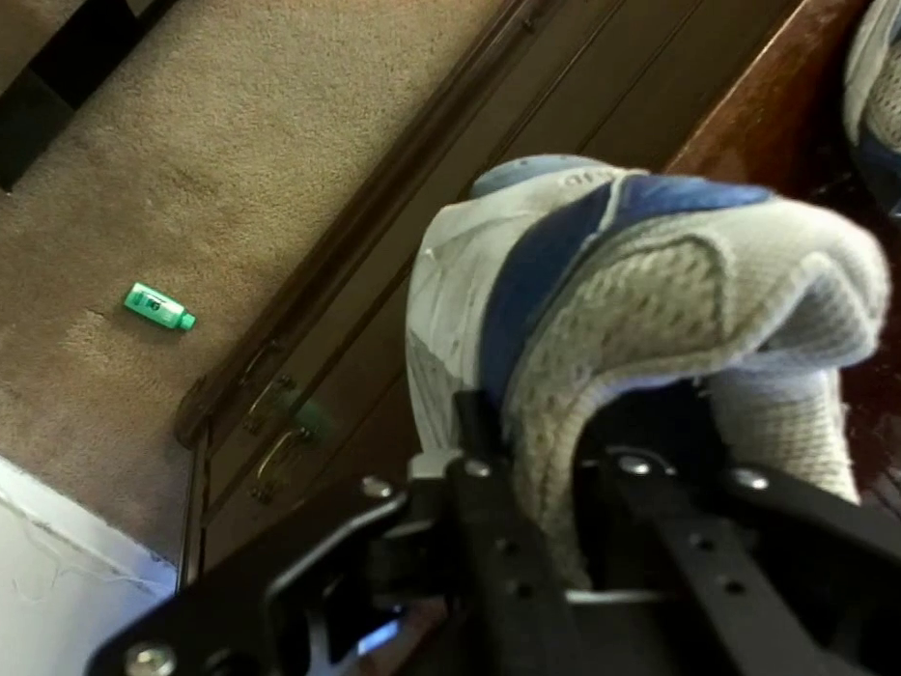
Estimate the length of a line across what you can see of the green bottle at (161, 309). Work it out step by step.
Physical span ≈ 10.3 cm
Opposite edges: (127, 292), (193, 325)
Apparent span = √((193 - 127)² + (325 - 292)²) = 74 px
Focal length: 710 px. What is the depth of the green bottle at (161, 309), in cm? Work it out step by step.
Depth = focal length · physical span / apparent span = 710 · 10.3 / 74 = 98.8 cm
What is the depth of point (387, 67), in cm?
104.6
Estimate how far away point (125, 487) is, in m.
1.100
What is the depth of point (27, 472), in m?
1.064
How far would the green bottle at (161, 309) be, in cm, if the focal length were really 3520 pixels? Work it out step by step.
Depth = focal length · physical span / apparent span = 3520 · 10.3 / 74 = 489.9 cm
